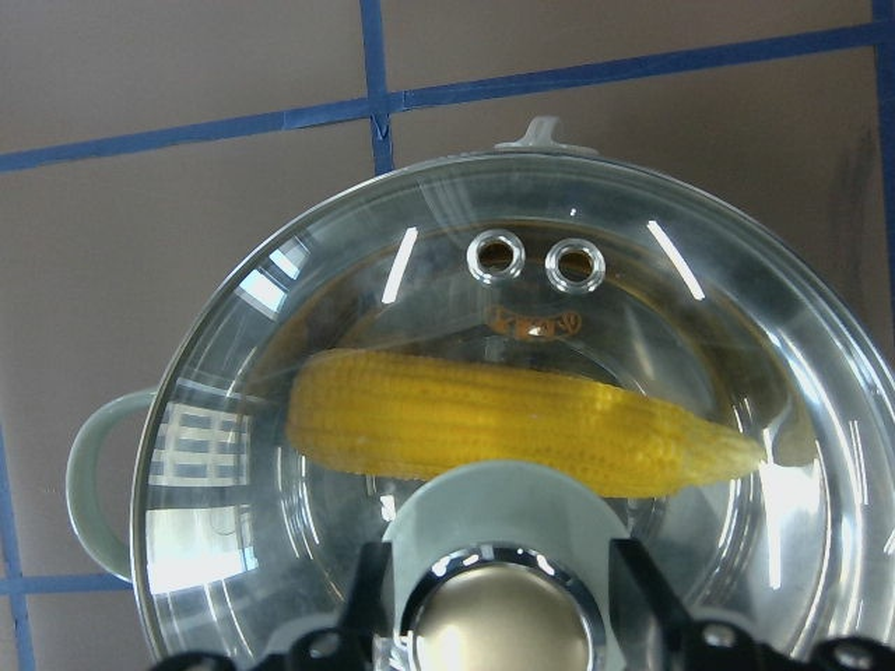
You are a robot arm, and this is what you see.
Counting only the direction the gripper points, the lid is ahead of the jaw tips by 0.070 metres.
